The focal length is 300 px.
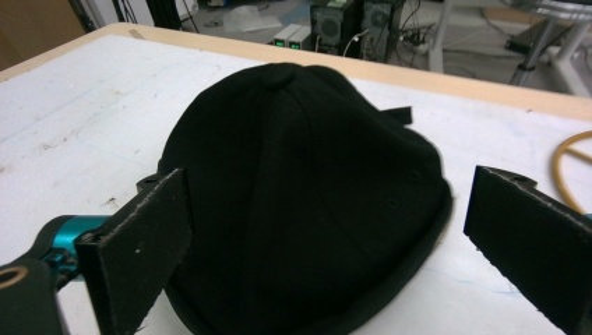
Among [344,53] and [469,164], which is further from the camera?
[344,53]

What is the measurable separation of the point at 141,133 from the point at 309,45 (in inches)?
56.99

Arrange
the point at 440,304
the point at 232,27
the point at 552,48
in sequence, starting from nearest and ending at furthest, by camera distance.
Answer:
1. the point at 440,304
2. the point at 552,48
3. the point at 232,27

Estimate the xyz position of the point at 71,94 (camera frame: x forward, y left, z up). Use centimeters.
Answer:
(36.1, 26.9, 8.8)

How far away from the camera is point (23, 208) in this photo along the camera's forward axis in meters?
0.236

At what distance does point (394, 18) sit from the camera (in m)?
1.476

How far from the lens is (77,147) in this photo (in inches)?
11.30

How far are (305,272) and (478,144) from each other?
19.8 cm

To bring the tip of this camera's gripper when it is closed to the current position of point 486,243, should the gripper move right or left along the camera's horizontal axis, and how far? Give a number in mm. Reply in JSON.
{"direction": "right", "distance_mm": 47}

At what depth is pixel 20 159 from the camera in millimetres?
279

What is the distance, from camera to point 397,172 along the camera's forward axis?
0.571ft

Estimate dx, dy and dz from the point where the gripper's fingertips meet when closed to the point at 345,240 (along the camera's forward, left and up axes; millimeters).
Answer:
(53, -18, -34)

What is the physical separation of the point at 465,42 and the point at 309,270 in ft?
6.729

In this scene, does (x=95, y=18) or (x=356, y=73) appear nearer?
(x=356, y=73)

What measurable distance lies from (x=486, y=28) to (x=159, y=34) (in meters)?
2.088

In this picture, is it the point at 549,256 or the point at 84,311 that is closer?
the point at 549,256

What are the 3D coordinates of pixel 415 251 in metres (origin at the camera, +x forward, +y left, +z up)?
(0.173, -0.068, -0.049)

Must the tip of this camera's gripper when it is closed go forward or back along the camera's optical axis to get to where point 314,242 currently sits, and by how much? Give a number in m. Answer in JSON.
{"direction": "forward", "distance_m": 0.049}

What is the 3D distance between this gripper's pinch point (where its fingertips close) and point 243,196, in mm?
62

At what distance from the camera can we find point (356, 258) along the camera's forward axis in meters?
0.164

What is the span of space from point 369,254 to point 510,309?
85mm

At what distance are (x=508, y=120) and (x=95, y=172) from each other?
374 millimetres

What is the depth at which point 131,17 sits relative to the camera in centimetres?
110.9

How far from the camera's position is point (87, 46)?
46.3cm

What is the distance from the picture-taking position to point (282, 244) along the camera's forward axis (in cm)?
15.6

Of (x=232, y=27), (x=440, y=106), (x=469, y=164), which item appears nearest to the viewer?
(x=469, y=164)

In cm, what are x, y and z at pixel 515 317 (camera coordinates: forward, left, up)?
(16.5, -12.0, -8.2)
